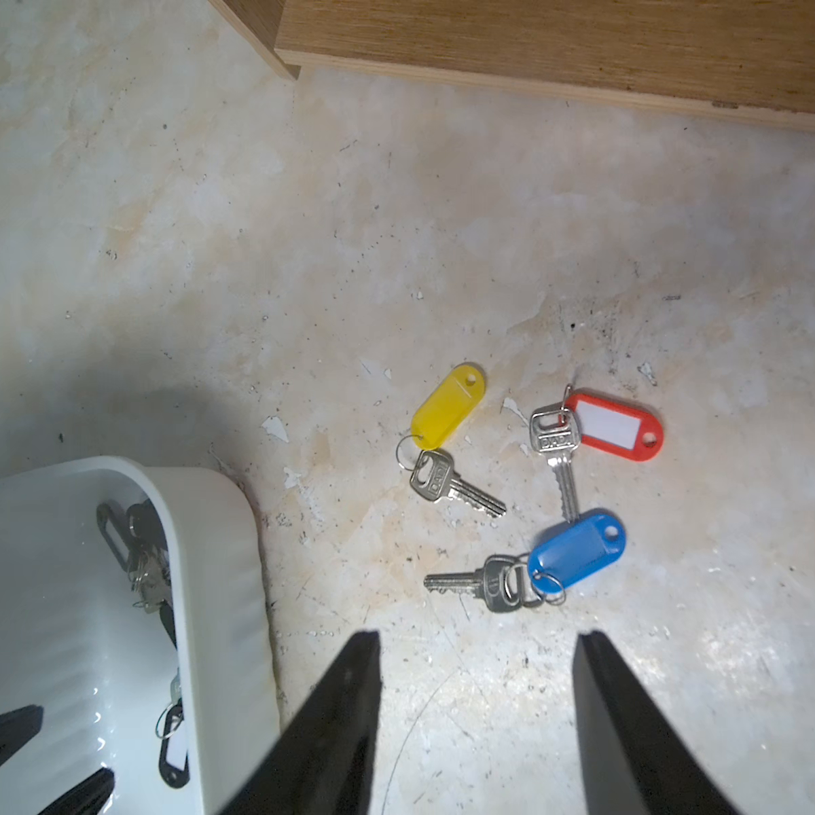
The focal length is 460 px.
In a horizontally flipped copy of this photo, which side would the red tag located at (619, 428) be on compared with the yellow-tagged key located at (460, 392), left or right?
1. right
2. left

2

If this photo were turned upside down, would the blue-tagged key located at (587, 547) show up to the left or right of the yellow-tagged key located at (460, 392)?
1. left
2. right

1

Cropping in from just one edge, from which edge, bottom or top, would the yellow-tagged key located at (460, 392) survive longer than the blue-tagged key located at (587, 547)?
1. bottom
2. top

1

